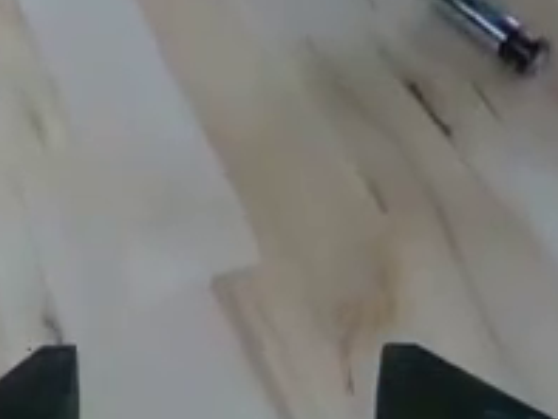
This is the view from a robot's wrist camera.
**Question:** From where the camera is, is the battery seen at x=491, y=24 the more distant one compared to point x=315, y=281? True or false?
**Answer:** true

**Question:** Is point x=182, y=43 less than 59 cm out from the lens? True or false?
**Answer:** true

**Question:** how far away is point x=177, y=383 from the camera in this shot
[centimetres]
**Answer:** around 27.4 cm

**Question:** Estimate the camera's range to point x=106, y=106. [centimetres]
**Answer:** around 33.2 cm

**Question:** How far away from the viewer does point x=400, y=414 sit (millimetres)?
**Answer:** around 96 mm

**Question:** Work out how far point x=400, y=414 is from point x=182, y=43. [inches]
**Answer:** around 10.8 in

